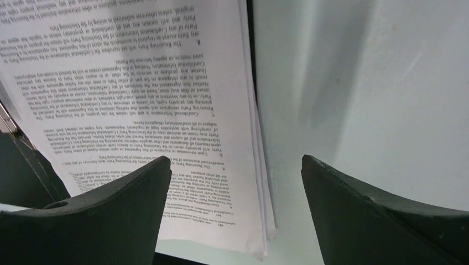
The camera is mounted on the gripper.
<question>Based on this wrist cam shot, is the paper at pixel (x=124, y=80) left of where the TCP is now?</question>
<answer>Yes.</answer>
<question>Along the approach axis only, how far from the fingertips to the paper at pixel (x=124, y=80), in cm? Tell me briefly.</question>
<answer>Roughly 5.6 cm ahead of the tips.</answer>
